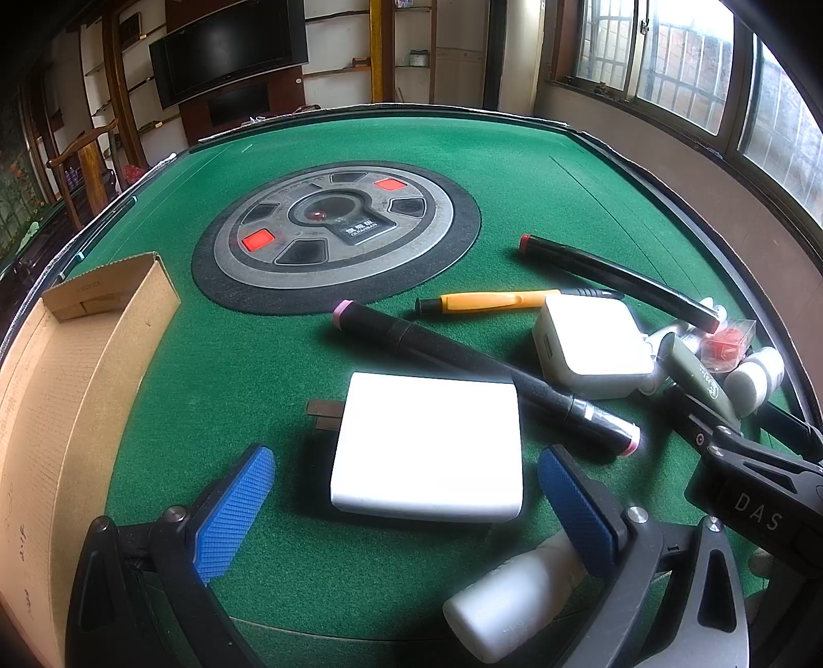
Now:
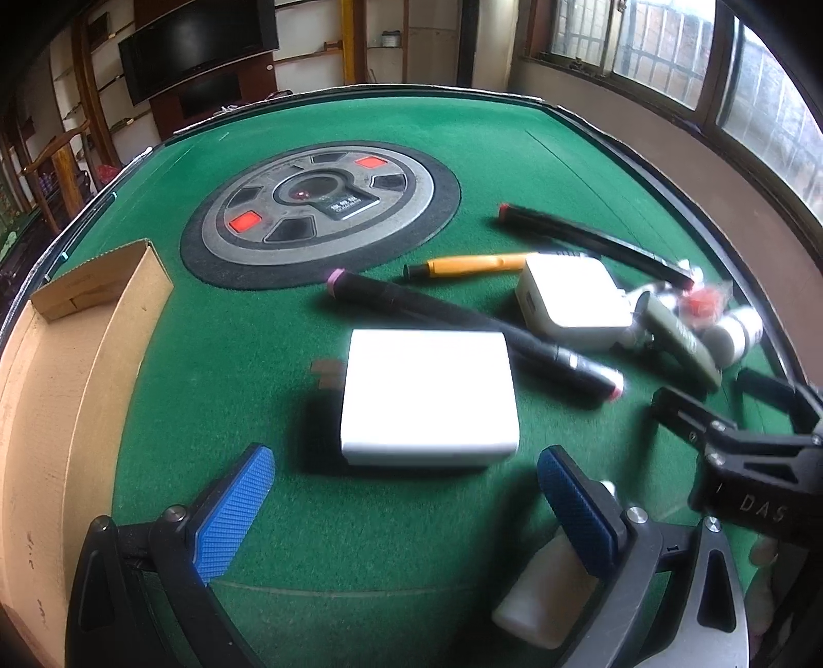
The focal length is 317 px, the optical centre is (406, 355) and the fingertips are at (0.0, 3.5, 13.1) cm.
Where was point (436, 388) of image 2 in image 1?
[438, 443]
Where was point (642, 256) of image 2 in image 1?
[666, 294]
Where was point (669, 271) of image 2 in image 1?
[693, 309]
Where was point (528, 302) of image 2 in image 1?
[545, 345]
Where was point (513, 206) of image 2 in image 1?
[535, 238]
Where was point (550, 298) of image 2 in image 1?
[567, 342]
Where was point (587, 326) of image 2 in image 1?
[606, 374]
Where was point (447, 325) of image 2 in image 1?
[455, 369]
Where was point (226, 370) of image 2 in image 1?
[225, 396]
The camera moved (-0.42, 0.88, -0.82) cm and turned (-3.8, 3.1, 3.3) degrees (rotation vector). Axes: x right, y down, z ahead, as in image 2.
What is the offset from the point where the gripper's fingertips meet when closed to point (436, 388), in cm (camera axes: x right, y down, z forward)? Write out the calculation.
Same point in image 1: (438, 443)
Lens distortion: small
Corrected for the turn = (438, 443) rotated by (3.8, -3.1, -3.3) degrees = (425, 419)
Shift in y = 419 − 388 = 31 px
Pixels from centre = 419 − 355 = 64 px
Depth = (focal length × move down − pixels from centre × move ahead) / shift = (317 × 0.88 − 64 × (-0.82)) / 31 = (278.96 − (-52.48)) / 31 = 331.44 / 31 = 10.7 cm
Right of the camera = (x − centre x) × depth / focal length = (436 − 406) × 10.7 / 317 = 1.0 cm
Down from the camera = (y − centre y) × depth / focal length = (388 − 355) × 10.7 / 317 = 1.1 cm
Offset = (right, down, depth) − fingertips = (1.0, 1.1, 10.7) − (0.0, 3.5, 13.1) = (1.0, -2.4, -2.4) cm
Between the fingers? no
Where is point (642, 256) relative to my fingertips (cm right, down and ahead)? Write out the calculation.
Same point in image 1: (666, 294)
Lens distortion: too large to triangulate
Estimated depth ≈ 15.4 cm
Right of the camera ≈ 15.1 cm
Down from the camera ≈ -6.3 cm
Offset = (right, down, depth) − fingertips = (15.1, -6.3, 15.4) − (0.0, 3.5, 13.1) = (15.1, -9.8, 2.3) cm
Between the fingers? no
